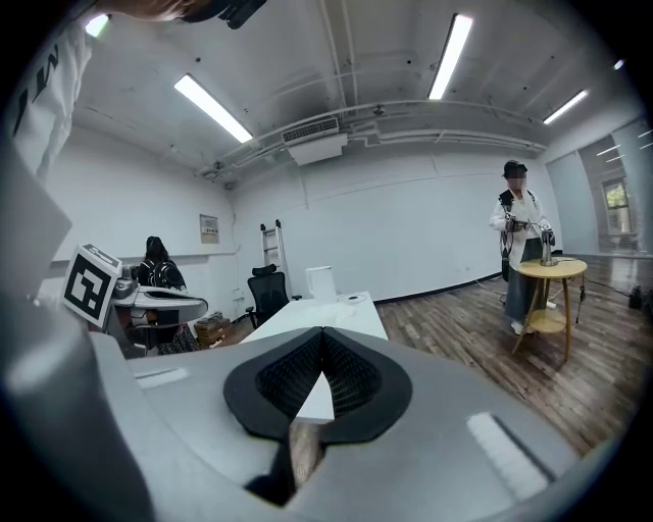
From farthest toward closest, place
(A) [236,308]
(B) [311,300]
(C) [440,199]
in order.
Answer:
(A) [236,308] > (C) [440,199] > (B) [311,300]

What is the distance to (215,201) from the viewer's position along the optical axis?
2.527m

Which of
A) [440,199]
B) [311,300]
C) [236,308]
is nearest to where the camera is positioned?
[311,300]

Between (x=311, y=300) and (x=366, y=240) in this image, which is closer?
(x=311, y=300)

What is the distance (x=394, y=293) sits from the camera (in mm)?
2446

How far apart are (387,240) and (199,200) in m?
3.311

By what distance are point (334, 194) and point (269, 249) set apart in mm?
1524

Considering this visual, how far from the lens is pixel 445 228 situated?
2.196 m

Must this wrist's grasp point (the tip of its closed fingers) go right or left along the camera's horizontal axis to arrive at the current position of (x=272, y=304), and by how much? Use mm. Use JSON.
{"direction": "left", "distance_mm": 670}

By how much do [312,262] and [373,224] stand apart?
1.231m

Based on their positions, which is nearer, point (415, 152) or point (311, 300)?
point (311, 300)

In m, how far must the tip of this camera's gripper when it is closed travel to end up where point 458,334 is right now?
1.807

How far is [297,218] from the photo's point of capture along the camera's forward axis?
8.929ft

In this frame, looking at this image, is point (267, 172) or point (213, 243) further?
point (267, 172)

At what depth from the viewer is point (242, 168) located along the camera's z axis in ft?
8.285

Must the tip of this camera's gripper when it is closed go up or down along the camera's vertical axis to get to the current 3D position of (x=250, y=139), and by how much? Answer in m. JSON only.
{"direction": "up", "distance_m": 1.605}

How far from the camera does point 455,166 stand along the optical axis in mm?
2070

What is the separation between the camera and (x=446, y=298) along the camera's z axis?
78.52 inches

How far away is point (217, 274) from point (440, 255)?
3907 mm

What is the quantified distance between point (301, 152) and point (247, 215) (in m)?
1.672

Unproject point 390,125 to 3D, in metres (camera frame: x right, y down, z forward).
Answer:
(1.052, -2.191, 2.010)

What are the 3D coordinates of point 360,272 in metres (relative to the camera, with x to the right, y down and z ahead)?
(0.561, 0.265, 2.543)

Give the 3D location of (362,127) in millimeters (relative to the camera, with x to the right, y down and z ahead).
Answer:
(535, -1947, 1897)

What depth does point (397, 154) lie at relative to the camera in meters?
2.293

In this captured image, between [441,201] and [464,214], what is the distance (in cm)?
50.1

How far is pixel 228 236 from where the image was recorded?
2.786 metres

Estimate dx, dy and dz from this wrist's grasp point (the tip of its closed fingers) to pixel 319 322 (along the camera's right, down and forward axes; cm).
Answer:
(-2.7, 25.0, 56.9)
